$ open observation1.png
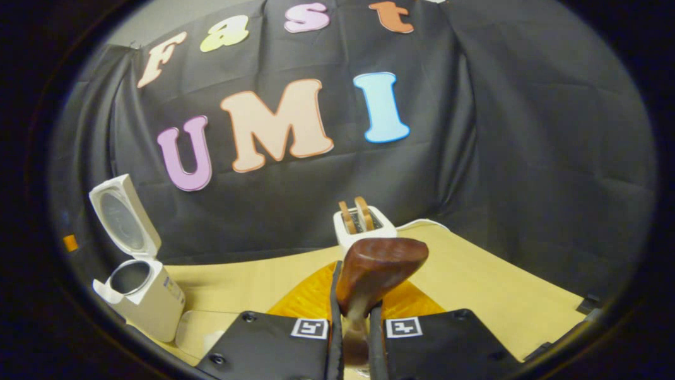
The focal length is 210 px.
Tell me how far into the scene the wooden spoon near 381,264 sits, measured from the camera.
6.5 cm.
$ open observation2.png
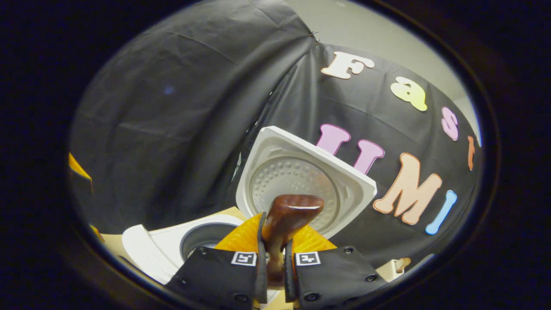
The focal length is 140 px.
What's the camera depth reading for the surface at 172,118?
45.8 cm.
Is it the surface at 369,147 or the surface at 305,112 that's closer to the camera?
The surface at 369,147.
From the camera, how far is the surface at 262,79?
53.2 cm.
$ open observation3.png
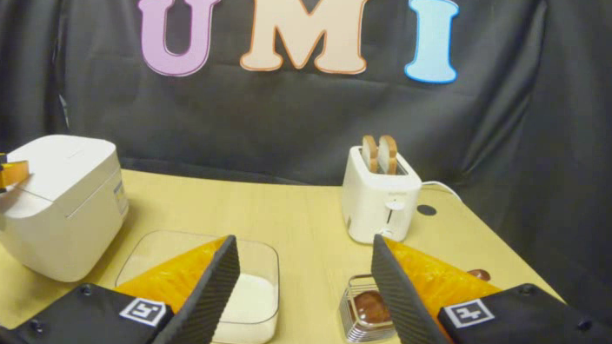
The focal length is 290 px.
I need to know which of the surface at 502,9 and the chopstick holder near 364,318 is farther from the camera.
The surface at 502,9.
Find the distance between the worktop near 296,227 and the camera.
59.5 cm.
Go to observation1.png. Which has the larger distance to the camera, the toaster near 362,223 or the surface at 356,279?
The toaster near 362,223.
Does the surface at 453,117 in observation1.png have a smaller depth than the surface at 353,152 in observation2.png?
No.
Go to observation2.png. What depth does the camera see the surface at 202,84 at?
44.6 cm.
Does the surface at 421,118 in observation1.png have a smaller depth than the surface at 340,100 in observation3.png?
Yes.
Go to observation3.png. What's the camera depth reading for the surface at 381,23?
65.8 cm.
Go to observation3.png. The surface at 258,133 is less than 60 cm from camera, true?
No.
